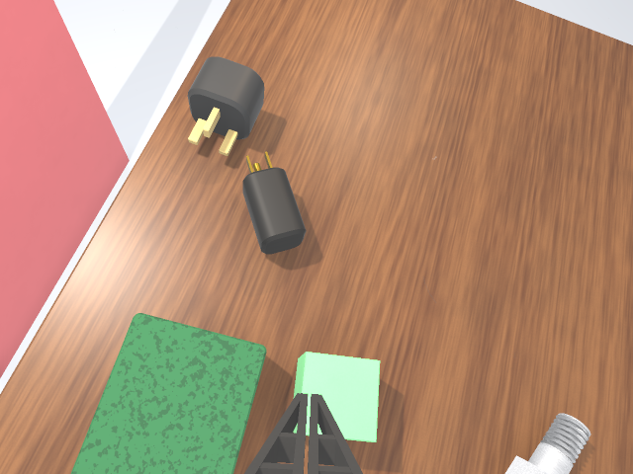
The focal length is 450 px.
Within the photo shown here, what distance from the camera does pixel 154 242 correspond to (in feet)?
0.938

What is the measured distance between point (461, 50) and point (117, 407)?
371mm

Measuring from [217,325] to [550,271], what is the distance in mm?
237

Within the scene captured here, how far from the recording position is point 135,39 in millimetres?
1196

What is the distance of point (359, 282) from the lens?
0.974 ft

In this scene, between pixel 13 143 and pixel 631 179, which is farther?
pixel 13 143

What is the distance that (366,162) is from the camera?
33.1 cm

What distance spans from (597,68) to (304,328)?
1.172 feet

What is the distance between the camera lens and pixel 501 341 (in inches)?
11.72

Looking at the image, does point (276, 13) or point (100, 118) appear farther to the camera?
point (100, 118)

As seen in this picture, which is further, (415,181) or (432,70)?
(432,70)

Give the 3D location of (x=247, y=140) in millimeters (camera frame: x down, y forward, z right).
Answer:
(-70, 322, -50)

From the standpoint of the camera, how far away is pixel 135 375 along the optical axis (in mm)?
227

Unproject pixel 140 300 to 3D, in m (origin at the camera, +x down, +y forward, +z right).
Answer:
(0.039, 0.272, -0.107)

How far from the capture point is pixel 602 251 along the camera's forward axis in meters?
0.335

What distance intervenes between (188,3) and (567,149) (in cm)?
122.1

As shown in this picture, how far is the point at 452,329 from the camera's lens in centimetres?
29.5

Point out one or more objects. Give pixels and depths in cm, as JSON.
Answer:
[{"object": "sponge", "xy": [173, 402], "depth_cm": 22.5}, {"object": "charger", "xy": [272, 208], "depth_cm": 27.2}, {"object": "bolt", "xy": [555, 448], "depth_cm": 25.5}, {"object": "block", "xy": [342, 391], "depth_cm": 23.2}]
